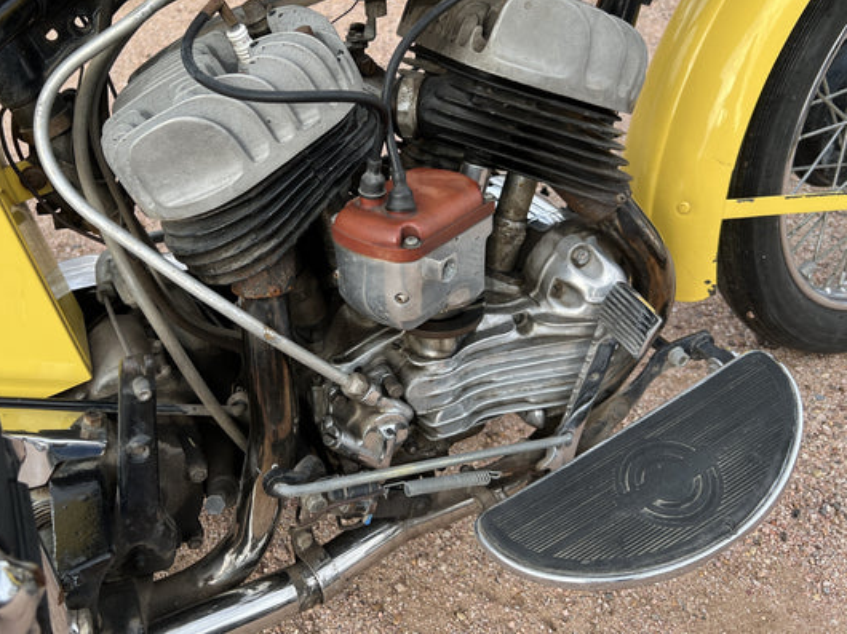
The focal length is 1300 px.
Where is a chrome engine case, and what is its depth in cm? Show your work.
Position in the image: (504, 344)
Opposite edges: (408, 401), (622, 270)
Span in the image = sqrt((622 - 408)**2 + (401 - 270)**2) = 251 px
Physical span ~ 22.9 cm
Distance from the camera = focal length * physical span / span in the image = 1300 * 22.9 / 251 = 118.6 cm
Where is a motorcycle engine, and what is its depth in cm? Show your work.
Position in the image: (429, 256)
Opposite edges: (107, 122), (616, 251)
Span in the image = sqrt((616 - 107)**2 + (251 - 122)**2) = 525 px
Physical span ~ 43.2 cm
Distance from the camera = focal length * physical span / span in the image = 1300 * 43.2 / 525 = 107.0 cm
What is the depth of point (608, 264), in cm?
118.9
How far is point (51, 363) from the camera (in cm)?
113.3
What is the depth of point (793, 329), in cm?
148.4
